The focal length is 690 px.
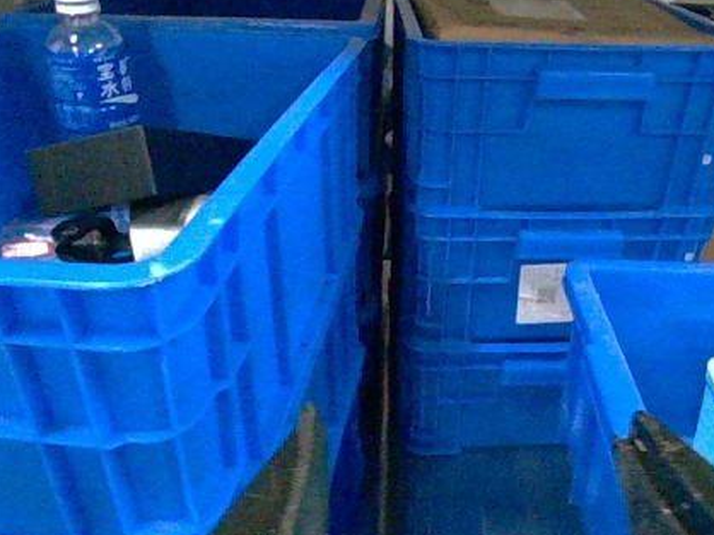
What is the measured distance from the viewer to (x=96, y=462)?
0.284 m

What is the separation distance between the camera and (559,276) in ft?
2.250

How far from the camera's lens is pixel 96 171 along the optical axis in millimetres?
467

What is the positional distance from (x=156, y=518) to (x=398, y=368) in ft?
1.657

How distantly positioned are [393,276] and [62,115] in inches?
14.42

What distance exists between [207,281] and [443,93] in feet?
1.259

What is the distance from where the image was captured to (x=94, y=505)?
29.9 cm

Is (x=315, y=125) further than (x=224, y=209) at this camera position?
Yes

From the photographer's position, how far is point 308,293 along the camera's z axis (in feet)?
1.591

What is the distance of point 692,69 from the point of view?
589mm

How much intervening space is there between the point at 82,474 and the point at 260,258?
0.124m

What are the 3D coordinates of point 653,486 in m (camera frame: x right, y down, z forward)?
(0.037, 0.028, 0.084)

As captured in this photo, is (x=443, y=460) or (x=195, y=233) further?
(x=443, y=460)

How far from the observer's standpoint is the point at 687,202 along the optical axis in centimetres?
65.1

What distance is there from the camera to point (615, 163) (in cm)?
63.2

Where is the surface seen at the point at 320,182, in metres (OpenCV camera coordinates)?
(-0.025, -0.061, 0.497)

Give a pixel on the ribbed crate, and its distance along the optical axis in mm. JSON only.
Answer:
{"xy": [108, 308], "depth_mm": 243}

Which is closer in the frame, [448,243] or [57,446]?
[57,446]
